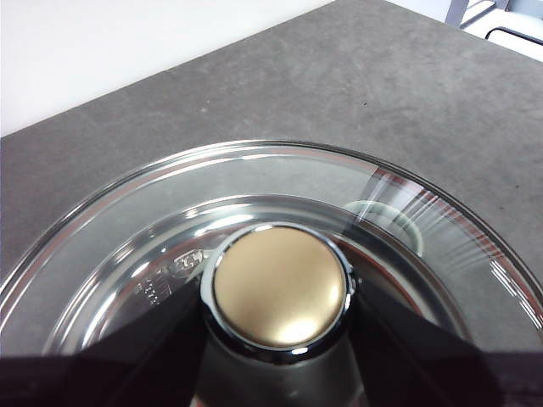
The distance of the surface at (522, 169) from the surface at (233, 315) is about five hundred sixty-one millimetres.
The distance of the surface at (406, 91) from the surface at (232, 16) is about three hundred fifty-three millimetres.
The distance of the surface at (233, 44) from the surface at (411, 278) is about six hundred ninety-three millimetres.
Between the surface at (522, 169) and the surface at (406, 91), the one more in the foreground is the surface at (522, 169).
